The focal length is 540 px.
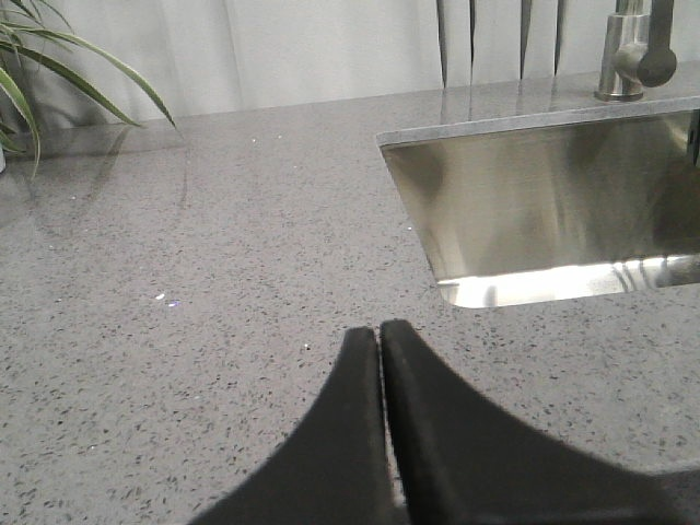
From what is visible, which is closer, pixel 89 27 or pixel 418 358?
pixel 418 358

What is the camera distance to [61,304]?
330 mm

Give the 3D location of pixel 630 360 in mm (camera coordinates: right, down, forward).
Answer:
(130, 55, 243)

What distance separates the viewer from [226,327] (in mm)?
293

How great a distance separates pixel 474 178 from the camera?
60.9 cm

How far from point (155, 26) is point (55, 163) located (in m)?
0.221

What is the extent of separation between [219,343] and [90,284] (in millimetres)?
121

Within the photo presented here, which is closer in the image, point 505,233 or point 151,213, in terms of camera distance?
point 151,213

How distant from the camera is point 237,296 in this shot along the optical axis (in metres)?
0.320

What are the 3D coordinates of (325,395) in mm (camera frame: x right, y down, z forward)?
(-2, 25, 86)

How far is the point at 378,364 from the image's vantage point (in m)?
0.096

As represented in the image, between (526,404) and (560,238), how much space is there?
0.466 meters

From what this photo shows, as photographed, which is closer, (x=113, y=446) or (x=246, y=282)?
(x=113, y=446)

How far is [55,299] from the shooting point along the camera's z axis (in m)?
0.336

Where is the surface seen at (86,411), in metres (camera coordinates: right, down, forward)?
(-0.113, 0.079, 0.245)

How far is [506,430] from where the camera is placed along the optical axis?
0.232 feet

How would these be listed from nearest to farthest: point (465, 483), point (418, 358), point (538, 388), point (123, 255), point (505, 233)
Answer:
point (465, 483), point (418, 358), point (538, 388), point (123, 255), point (505, 233)

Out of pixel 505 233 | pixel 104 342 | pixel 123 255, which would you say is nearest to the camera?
pixel 104 342

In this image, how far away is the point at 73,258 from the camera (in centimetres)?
38.3

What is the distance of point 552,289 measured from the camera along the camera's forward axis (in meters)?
0.618

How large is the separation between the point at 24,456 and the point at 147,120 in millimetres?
574

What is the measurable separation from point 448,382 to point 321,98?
687mm

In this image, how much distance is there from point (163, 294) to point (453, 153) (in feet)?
1.236
